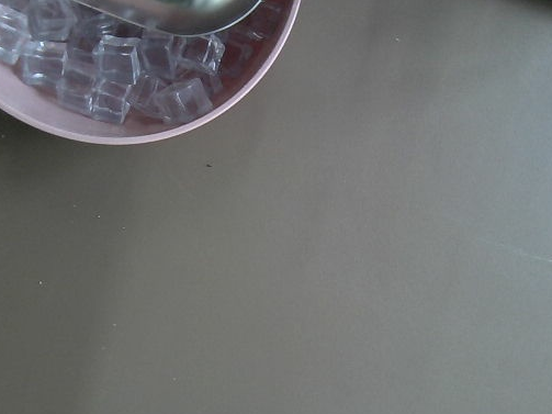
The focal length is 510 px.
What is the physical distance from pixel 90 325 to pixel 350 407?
0.675ft

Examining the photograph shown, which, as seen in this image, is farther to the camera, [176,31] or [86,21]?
[86,21]

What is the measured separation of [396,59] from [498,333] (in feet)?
0.738

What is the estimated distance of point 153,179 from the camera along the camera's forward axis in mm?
362

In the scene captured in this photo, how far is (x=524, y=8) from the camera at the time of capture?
0.385 metres

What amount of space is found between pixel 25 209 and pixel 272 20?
8.37 inches

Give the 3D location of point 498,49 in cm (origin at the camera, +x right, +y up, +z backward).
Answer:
(16.6, 11.7, -38.5)

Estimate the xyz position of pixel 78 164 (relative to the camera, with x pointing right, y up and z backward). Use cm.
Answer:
(-13.9, 3.0, -35.6)

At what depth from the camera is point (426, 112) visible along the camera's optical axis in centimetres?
38.1

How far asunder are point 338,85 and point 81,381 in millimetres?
286

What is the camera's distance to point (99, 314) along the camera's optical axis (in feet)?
1.191

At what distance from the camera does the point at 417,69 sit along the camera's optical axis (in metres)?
0.379

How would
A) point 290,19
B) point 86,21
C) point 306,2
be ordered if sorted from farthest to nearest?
1. point 306,2
2. point 86,21
3. point 290,19

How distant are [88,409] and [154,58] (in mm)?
253

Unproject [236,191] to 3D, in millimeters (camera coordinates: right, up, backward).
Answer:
(-29, 11, -369)

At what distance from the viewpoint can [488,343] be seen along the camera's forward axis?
397 millimetres

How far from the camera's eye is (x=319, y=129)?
0.373m

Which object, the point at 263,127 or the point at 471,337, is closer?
the point at 263,127

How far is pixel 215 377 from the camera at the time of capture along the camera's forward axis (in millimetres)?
375

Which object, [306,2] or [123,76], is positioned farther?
[306,2]

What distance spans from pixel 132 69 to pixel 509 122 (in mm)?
276

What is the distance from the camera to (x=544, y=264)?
0.398 m

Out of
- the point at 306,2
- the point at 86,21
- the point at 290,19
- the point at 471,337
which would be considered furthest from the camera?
the point at 471,337
